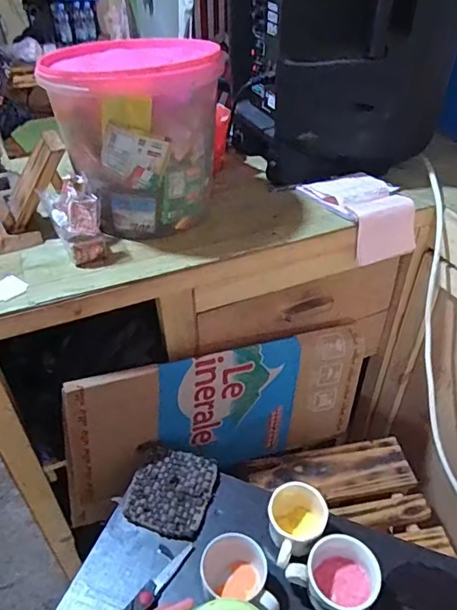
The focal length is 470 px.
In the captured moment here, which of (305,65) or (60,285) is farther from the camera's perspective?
(305,65)

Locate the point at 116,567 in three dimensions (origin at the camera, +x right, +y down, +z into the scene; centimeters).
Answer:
(-15.4, 36.2, 65.1)

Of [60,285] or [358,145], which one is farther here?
[358,145]

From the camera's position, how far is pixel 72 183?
26.48 inches

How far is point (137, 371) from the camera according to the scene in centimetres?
70.4

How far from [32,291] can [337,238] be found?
467 mm

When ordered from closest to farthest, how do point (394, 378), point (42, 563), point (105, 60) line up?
1. point (105, 60)
2. point (394, 378)
3. point (42, 563)

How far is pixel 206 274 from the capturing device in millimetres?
704

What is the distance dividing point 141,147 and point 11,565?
130.5cm

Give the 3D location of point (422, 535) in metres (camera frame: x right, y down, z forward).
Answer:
(0.325, 0.385, 0.790)

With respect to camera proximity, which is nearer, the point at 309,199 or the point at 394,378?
the point at 309,199

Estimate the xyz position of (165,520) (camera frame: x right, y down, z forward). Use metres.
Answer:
(-0.092, 0.316, 0.690)

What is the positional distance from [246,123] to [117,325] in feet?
1.65

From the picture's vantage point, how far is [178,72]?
59.7 cm

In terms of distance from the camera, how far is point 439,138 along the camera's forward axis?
94.5cm

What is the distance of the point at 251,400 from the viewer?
32.55 inches

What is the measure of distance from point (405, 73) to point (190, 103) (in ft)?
1.18

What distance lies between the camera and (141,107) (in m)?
0.60

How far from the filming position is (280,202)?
840mm

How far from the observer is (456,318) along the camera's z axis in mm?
853

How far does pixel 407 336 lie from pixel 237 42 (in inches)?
25.85

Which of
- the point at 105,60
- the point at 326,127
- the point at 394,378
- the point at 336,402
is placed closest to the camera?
the point at 105,60

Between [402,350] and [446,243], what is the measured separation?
0.862 ft
